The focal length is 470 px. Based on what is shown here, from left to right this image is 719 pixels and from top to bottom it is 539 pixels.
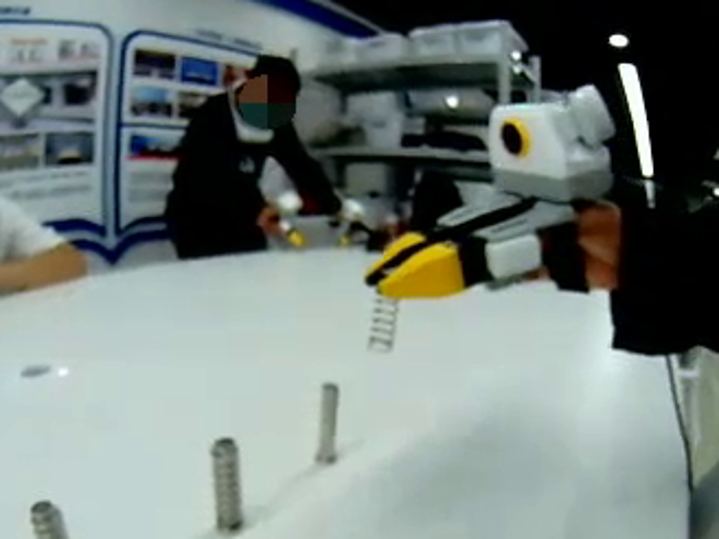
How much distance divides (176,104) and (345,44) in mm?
1193

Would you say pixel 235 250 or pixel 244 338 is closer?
pixel 244 338

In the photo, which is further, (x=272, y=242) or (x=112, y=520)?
(x=272, y=242)

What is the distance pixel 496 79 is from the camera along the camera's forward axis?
2.545 m

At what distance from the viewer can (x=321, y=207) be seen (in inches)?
64.79

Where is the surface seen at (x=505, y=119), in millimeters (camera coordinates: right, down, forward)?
(96, -102, 287)

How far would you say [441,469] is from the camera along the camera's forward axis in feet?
1.016

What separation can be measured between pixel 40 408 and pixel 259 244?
4.212 ft

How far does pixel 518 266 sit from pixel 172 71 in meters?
2.489

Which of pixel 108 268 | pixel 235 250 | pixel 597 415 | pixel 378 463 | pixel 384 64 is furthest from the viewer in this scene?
pixel 384 64

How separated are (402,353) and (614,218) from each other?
0.333 metres

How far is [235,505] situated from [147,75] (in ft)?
8.004

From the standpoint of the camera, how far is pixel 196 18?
7.492 ft

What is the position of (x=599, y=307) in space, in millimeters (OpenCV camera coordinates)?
(599, 66, 1054)

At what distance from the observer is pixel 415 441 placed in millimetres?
350

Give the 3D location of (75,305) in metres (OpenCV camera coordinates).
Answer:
(-0.489, 0.042, 0.701)

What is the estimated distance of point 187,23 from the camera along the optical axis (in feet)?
7.375

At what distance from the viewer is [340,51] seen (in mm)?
2879

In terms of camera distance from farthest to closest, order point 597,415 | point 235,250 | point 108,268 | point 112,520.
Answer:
point 108,268 → point 235,250 → point 597,415 → point 112,520

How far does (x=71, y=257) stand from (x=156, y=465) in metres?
0.858

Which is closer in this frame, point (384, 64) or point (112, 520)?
point (112, 520)

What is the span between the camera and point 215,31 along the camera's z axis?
7.897 ft

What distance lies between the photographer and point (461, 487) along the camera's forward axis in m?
0.289
